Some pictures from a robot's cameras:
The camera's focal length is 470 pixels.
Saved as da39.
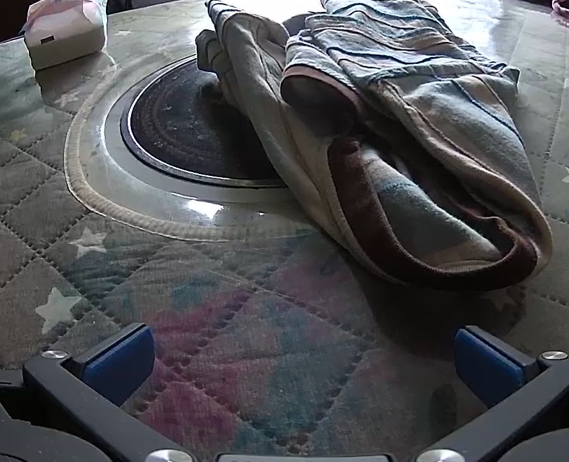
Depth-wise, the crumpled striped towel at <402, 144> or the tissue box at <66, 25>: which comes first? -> That's the crumpled striped towel.
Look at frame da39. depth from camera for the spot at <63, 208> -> I'd say 24.9 centimeters.
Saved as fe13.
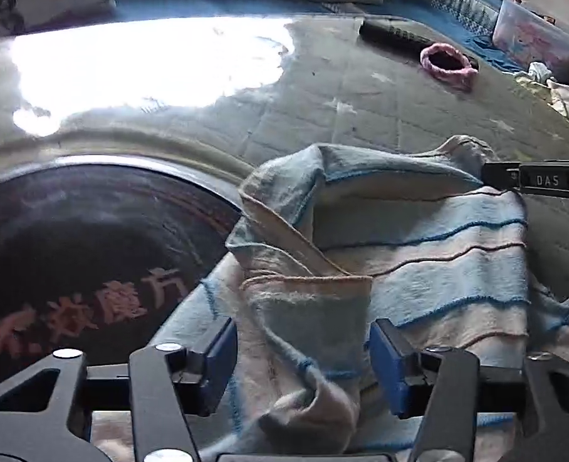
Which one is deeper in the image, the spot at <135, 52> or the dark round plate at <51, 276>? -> The spot at <135, 52>, by depth.
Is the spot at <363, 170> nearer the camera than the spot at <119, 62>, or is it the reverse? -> Going with the spot at <363, 170>.
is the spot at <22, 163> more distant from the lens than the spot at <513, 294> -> yes
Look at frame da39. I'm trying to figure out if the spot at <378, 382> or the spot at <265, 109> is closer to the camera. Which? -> The nearer one is the spot at <378, 382>.
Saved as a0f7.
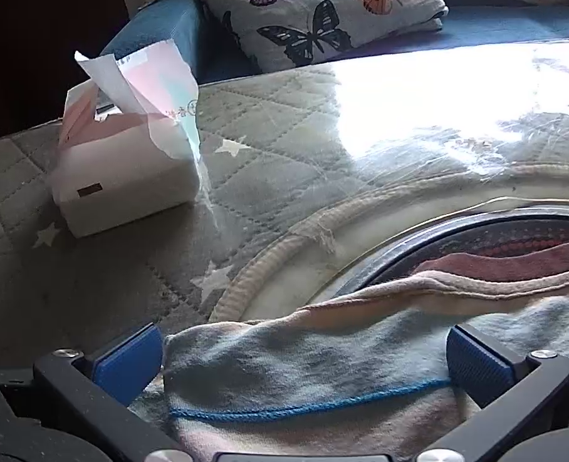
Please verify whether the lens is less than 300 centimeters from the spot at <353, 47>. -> yes
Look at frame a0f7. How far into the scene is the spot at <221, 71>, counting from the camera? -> Around 123.4 centimeters.
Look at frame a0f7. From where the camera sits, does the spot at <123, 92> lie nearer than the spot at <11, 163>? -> yes
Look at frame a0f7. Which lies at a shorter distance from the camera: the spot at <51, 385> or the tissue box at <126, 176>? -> I'd say the spot at <51, 385>.
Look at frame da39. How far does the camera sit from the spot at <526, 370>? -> About 9.2 centimeters from the camera.
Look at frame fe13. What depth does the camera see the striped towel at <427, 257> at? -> I'd say 25.8 centimeters.
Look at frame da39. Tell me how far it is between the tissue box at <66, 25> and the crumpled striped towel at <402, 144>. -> My estimate is 38.3 centimeters.
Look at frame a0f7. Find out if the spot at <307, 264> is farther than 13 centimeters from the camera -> yes
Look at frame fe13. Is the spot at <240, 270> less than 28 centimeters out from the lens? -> yes
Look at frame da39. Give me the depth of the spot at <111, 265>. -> I'd estimate 21.4 centimeters.
